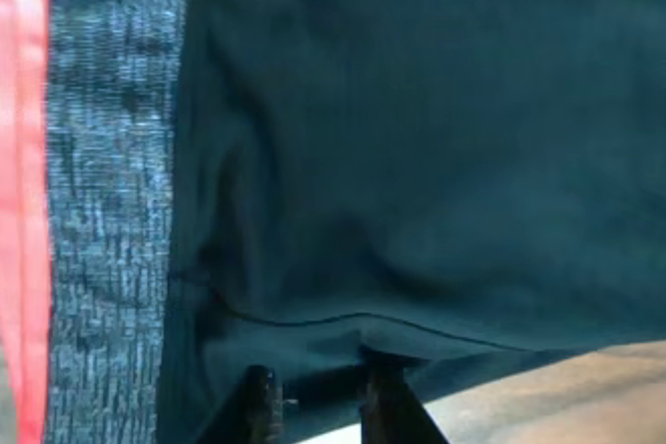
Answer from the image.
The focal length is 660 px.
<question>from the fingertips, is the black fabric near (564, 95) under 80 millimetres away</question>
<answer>No.</answer>
